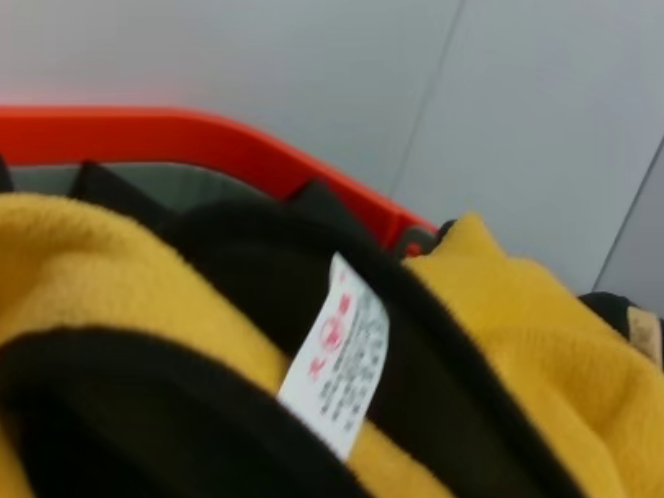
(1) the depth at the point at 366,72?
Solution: 53.5 centimeters
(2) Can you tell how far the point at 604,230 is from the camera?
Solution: 89.1 centimeters
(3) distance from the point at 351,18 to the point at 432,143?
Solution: 13.5 centimeters
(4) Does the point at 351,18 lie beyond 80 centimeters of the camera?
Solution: no
